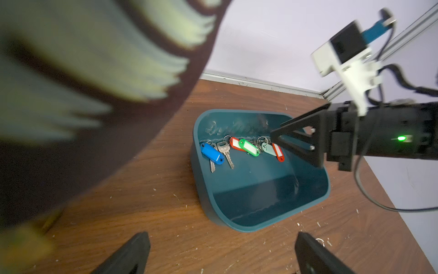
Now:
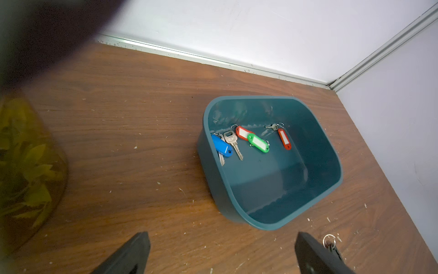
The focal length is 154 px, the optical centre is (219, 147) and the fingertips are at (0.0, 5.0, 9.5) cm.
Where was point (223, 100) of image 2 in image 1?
[214, 112]
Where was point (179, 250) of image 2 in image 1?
[172, 251]
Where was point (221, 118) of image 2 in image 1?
[214, 129]
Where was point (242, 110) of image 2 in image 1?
[234, 122]
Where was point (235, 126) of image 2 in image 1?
[229, 137]
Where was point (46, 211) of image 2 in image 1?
[54, 214]
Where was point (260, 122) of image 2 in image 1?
[254, 134]
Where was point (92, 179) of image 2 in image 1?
[94, 186]
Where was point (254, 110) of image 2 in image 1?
[247, 123]
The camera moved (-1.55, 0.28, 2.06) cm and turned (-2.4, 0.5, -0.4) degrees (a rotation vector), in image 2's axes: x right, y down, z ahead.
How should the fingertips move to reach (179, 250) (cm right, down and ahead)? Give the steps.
Same point in image 1: (172, 251)
Lens distortion: small
With the camera's turn undone = (172, 251) rotated by (2.4, -0.5, 0.4) degrees = (171, 242)
Shift in x = 171 - 179 = -8 px, too small to triangulate
Depth: about 17.7 cm
Right of the camera: about -4.6 cm
Down from the camera: about 11.0 cm
From the fingertips = (right, down, depth) - fingertips = (-4.6, 11.0, 17.7) - (0.0, 5.0, 9.5) = (-4.6, 6.0, 8.2) cm
If I closed now, would that point be between the fingertips? no
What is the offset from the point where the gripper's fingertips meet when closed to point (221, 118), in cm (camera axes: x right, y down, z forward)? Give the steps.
Same point in image 1: (214, 129)
Lens distortion: small
With the camera's turn undone = (214, 129) rotated by (2.4, -0.5, 0.4) degrees = (213, 122)
Shift in x = 213 - 221 = -8 px, too small to triangulate
Depth: about 25.0 cm
Right of the camera: about 0.3 cm
Down from the camera: about -4.4 cm
From the fingertips = (right, down, depth) - fingertips = (0.3, -4.4, 25.0) - (0.0, 5.0, 9.5) = (0.3, -9.4, 15.5) cm
If I closed now, would that point be between the fingertips? no
